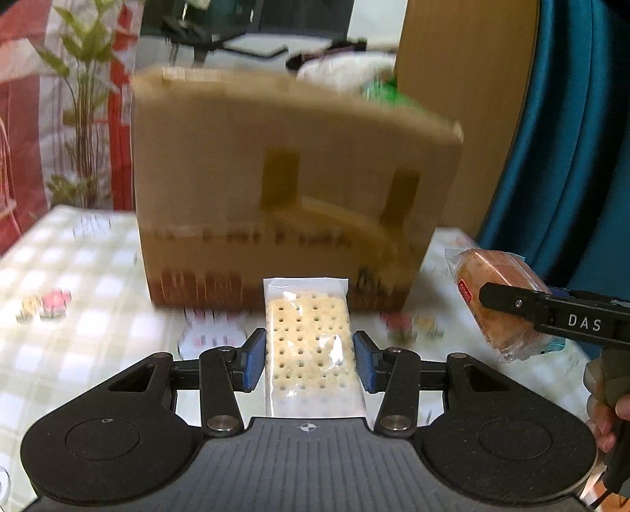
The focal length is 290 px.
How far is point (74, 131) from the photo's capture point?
63.9cm

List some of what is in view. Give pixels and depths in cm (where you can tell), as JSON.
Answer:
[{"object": "taped cardboard box", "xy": [295, 197], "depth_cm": 23.0}, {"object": "bench", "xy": [79, 315], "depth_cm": 26.4}, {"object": "teal curtain", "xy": [571, 138]}, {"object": "cracker pack", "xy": [311, 347], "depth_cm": 13.7}]

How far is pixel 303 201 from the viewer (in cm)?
23.3

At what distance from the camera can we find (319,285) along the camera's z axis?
162 millimetres

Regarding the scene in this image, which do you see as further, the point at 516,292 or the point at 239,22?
the point at 239,22

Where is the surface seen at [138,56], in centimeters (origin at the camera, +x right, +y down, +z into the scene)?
(-89.1, -107.5, 103.8)

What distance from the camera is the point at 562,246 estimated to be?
1.585 ft

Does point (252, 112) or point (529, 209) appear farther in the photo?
point (529, 209)

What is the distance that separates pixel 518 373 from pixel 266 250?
1.177 feet

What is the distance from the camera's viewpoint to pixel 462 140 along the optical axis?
233 millimetres

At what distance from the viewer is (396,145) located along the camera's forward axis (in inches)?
8.66

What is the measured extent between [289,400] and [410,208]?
0.204 m

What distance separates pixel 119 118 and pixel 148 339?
0.962m

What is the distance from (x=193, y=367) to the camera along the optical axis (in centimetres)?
8.8

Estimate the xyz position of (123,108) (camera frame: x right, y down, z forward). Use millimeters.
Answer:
(-680, -568, 799)

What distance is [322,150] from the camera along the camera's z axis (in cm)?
21.1

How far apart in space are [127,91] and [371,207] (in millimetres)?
1067

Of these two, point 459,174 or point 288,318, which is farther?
point 459,174
